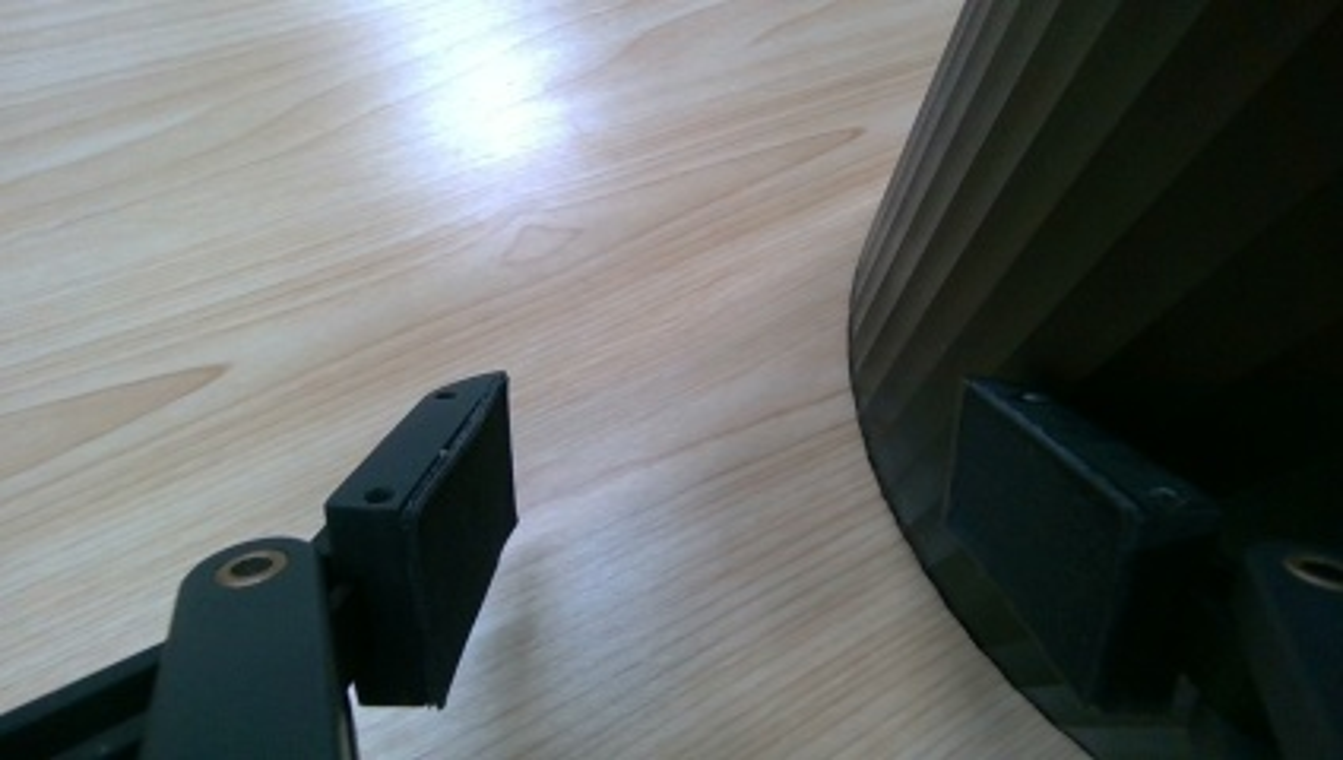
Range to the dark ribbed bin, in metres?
0.080 m
